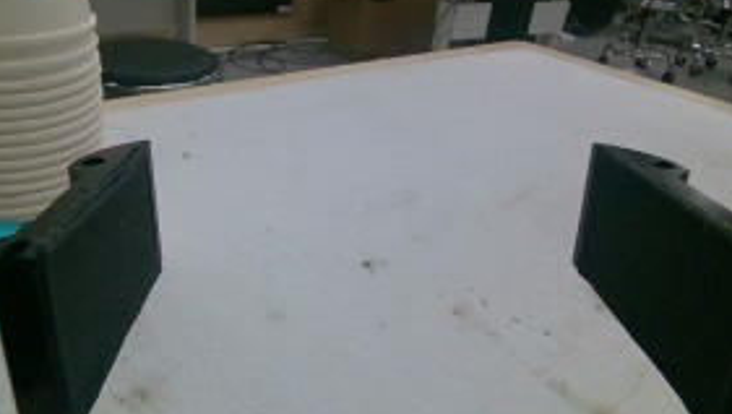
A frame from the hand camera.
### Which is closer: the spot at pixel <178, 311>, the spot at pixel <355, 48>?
the spot at pixel <178, 311>

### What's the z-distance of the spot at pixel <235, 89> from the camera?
around 48.0 cm

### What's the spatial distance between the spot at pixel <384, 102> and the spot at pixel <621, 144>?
around 19.8 cm

